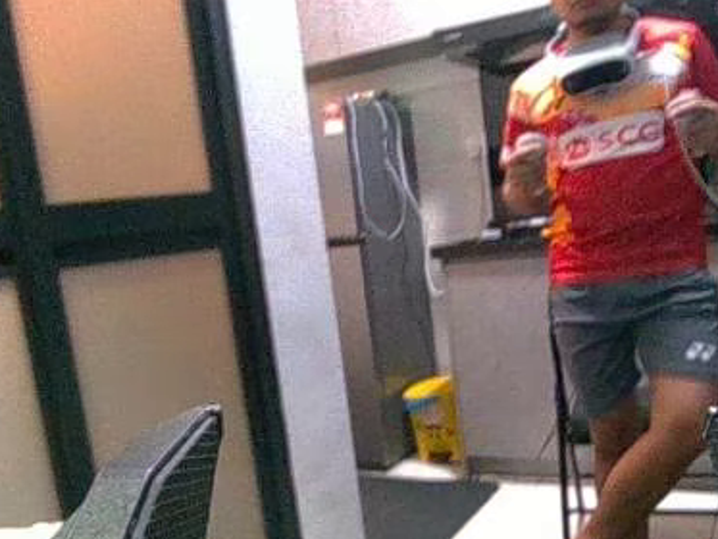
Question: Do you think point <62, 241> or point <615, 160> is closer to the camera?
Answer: Point <62, 241>

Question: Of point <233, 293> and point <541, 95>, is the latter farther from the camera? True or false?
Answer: True

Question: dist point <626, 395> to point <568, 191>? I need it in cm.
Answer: 40 cm

